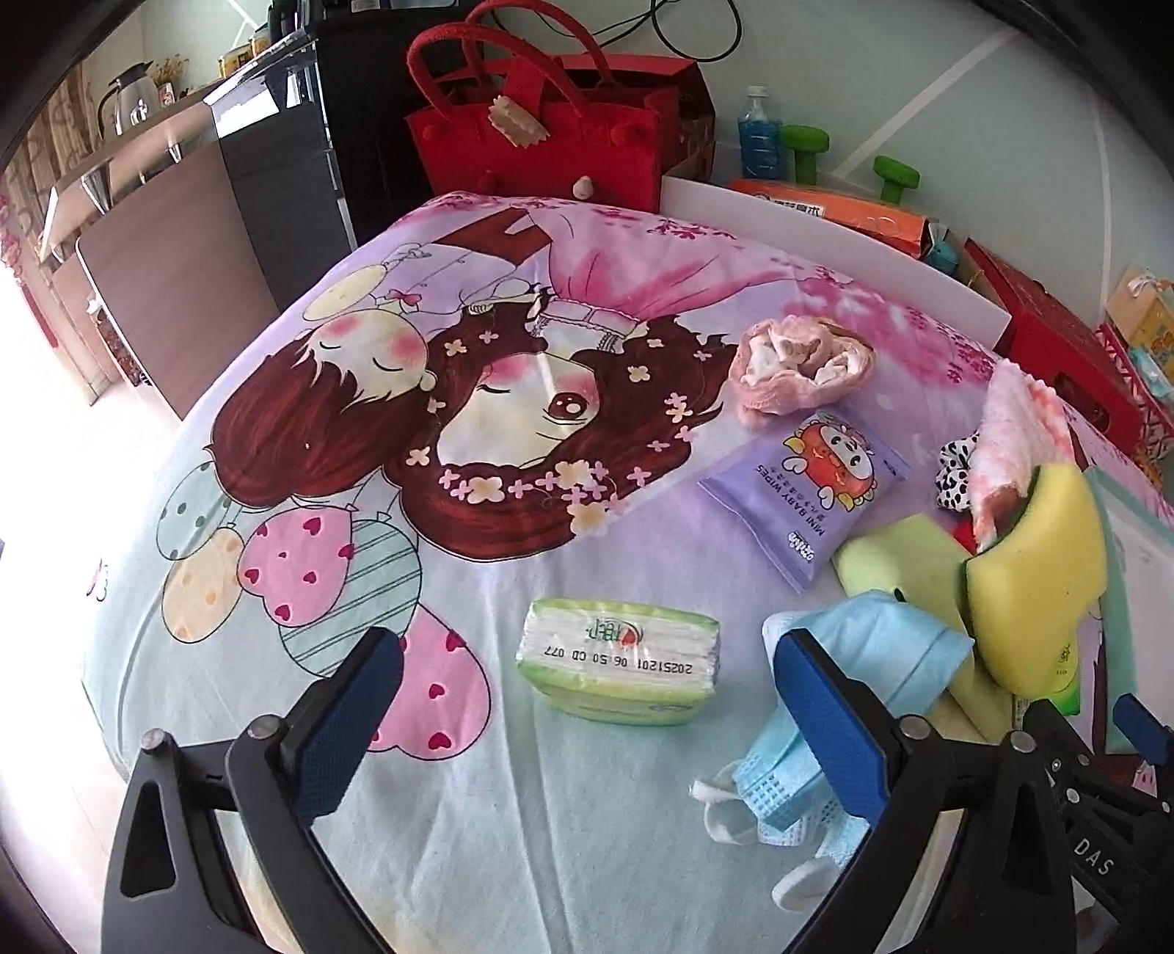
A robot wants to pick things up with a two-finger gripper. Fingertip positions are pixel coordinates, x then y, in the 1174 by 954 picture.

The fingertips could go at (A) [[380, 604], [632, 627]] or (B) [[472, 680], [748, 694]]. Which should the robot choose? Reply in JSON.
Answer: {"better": "B", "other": "finger_hits_object"}

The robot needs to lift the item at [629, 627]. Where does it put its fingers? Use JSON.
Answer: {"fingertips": [[604, 748], [621, 599]]}

